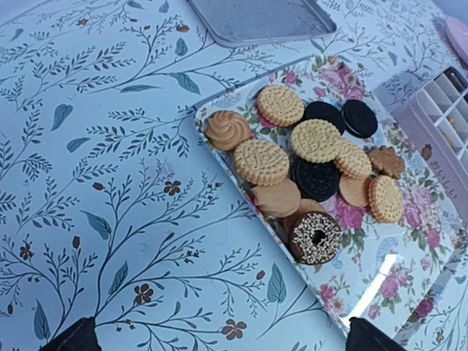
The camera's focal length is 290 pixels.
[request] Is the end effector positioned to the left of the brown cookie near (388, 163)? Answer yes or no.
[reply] Yes
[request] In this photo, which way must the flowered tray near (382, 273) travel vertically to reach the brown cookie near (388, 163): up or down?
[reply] Up
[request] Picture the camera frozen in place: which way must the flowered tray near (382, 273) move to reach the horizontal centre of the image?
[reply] Left
